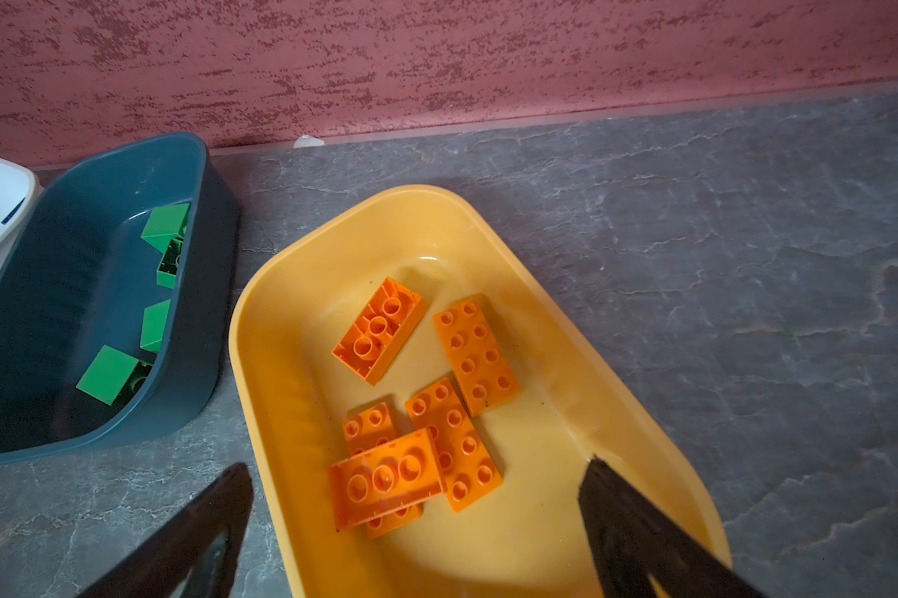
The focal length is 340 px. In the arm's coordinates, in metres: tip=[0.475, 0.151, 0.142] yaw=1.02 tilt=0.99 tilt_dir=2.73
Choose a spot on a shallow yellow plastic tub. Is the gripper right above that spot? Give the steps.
Shallow yellow plastic tub: pixel (505, 549)
Where the gripper would land: (447, 488)
Gap right in the image ≈ 0.027 m
Gap up in the image ≈ -0.027 m
Image right, in the arm's axes = (cos(yaw), sin(yaw)) = (cos(1.02), sin(1.02)) = (0.523, 0.852)
Image up, in the arm's axes = (-sin(yaw), cos(yaw)) = (-0.852, 0.523)
Move = gap right * image right + gap up * image up = 0.027 * (0.523, 0.852) + (-0.027) * (-0.852, 0.523) = (0.037, 0.009) m
Target = tip + move = (0.475, 0.151) + (0.037, 0.009) = (0.512, 0.160) m
Distance to move = sqrt(0.037^2 + 0.009^2) = 0.038 m
Lined up (within 0.02 m)? 0.038 >= 0.02, so no
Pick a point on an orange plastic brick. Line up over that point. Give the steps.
Orange plastic brick: pixel (368, 347)
Where the gripper would land: (447, 488)
Gap right in the image ≈ -0.050 m
Gap up in the image ≈ 0.081 m
Image right, in the arm's axes = (cos(yaw), sin(yaw)) = (cos(1.02), sin(1.02)) = (0.523, 0.852)
Image up, in the arm's axes = (-sin(yaw), cos(yaw)) = (-0.852, 0.523)
Move = gap right * image right + gap up * image up = -0.050 * (0.523, 0.852) + 0.081 * (-0.852, 0.523) = (-0.095, 0.000) m
Target = tip + move = (0.475, 0.151) + (-0.095, 0.000) = (0.380, 0.151) m
Distance to move = sqrt((-0.095)^2 + 0.000^2) = 0.095 m
Already lined up (within 0.02 m)? 0.095 >= 0.02, so no
